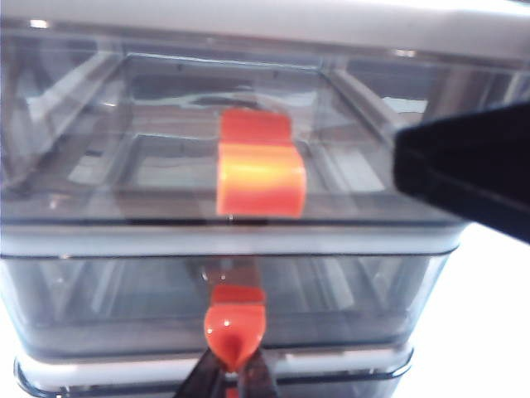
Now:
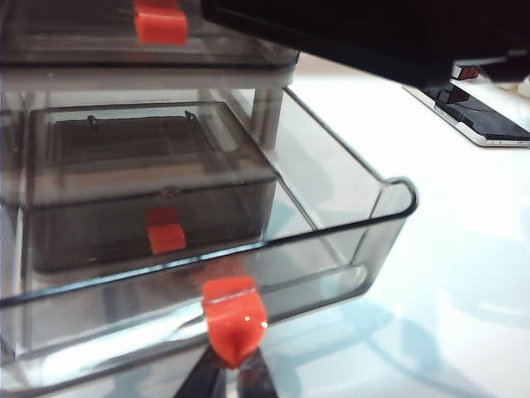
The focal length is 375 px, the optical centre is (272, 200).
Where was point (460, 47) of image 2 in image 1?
moved
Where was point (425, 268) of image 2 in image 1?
out of view
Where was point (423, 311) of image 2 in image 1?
out of view
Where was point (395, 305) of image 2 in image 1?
out of view
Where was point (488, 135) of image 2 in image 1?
out of view
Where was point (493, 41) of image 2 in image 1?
moved
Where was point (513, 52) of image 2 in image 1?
moved
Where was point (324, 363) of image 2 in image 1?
out of view
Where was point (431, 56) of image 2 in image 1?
moved
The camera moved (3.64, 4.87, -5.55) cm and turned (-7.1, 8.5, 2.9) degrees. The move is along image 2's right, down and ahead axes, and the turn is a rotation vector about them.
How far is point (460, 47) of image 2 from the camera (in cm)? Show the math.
Same point in image 1: it moved, so can't triangulate
Depth by eye ~ 8.8 cm
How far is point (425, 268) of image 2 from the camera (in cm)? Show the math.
Same point in image 1: out of view, so can't triangulate
Depth by eye ~ 23.6 cm
